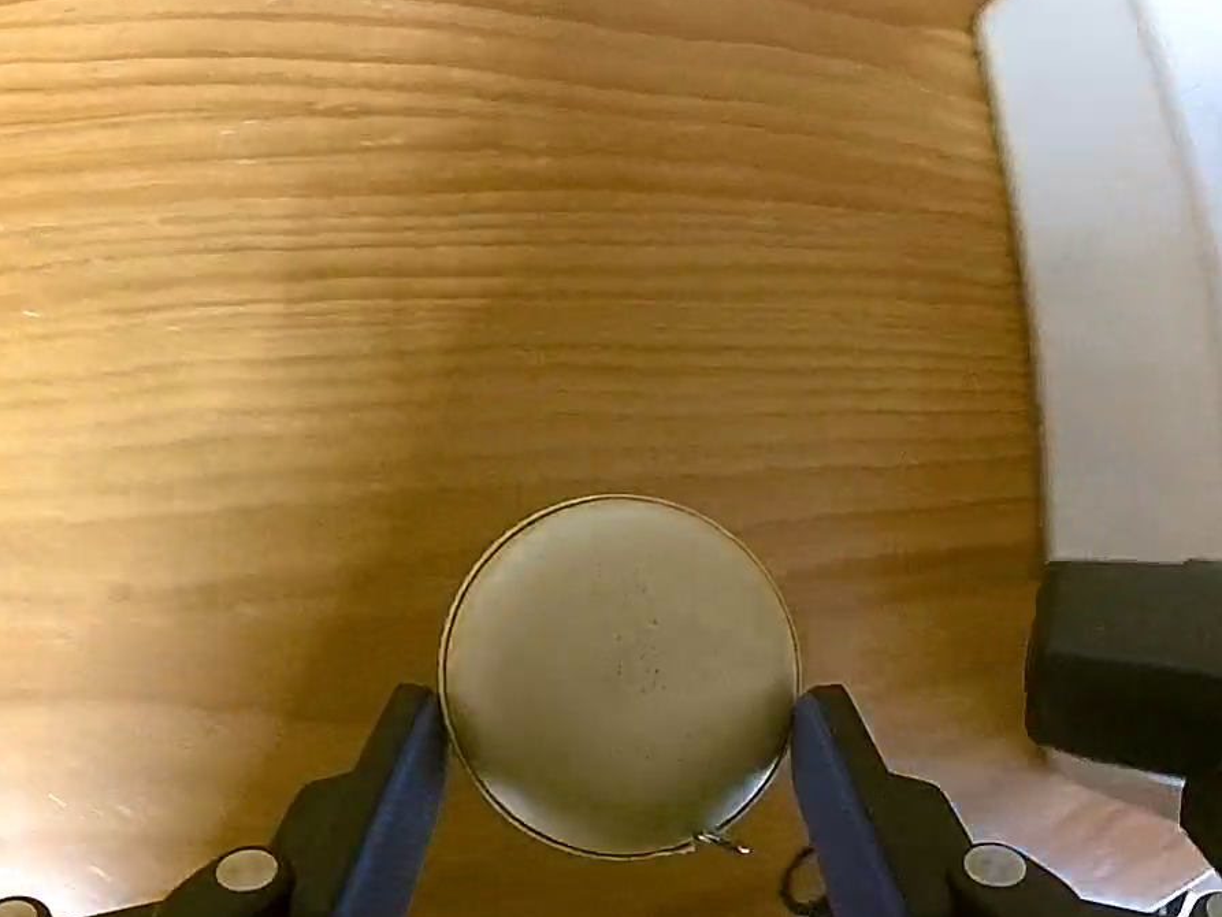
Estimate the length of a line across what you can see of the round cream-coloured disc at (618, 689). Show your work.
Physical size ~ 5.4 cm
Edge pixels: (600, 858), (640, 497)
Apparent size = sqrt((640 - 600)**2 + (858 - 497)**2) = 363 px
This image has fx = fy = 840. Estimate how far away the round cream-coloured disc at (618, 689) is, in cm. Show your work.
Distance = focal length * physical size / apparent size = 840 * 5.4 / 363 = 12.5 cm
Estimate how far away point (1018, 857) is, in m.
0.078
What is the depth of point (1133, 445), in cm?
21.2
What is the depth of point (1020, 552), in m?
0.251
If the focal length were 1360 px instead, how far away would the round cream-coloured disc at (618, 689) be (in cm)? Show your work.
Distance = focal length * physical size / apparent size = 1360 * 5.4 / 363 = 20.2 cm
